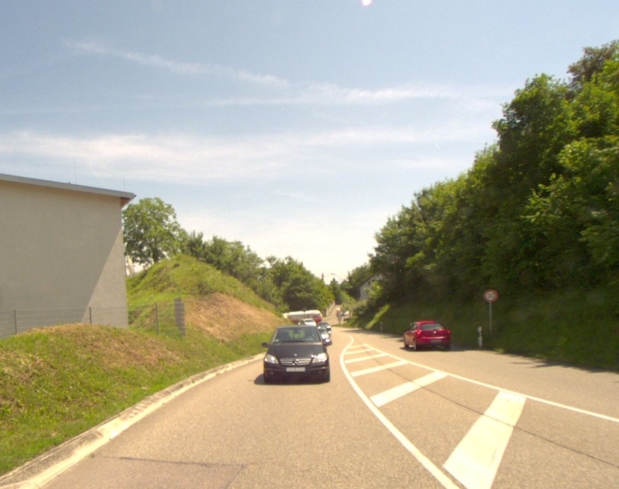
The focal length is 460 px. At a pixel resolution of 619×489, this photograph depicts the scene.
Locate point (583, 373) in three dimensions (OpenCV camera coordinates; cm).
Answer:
(808, 400, 1480)

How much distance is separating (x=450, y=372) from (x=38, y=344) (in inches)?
494

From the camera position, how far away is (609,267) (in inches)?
808

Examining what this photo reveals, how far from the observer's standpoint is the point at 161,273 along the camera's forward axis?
36080 millimetres

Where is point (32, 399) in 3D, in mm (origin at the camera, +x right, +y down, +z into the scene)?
(-4673, 2545, 6720)

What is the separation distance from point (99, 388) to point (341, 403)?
520 centimetres

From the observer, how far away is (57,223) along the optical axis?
16439 mm

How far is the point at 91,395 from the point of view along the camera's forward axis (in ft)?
26.1

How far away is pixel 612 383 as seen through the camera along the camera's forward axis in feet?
41.8

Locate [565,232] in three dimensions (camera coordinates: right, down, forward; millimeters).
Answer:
(10596, -256, 21941)

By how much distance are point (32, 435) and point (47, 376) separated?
8.44ft

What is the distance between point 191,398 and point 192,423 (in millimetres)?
2714

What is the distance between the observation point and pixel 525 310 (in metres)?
25.3

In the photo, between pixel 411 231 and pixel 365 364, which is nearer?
pixel 365 364

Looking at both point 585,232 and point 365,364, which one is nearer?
point 365,364

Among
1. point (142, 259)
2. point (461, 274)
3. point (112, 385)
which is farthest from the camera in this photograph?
point (142, 259)

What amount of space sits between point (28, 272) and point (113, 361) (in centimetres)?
733

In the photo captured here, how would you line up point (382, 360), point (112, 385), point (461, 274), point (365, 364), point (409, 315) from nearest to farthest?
point (112, 385) < point (365, 364) < point (382, 360) < point (461, 274) < point (409, 315)

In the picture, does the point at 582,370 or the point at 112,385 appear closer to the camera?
the point at 112,385

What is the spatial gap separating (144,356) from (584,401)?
11029 millimetres

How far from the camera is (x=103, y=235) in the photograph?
17.4 metres

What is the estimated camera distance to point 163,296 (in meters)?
26.8

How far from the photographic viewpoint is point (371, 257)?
203 ft
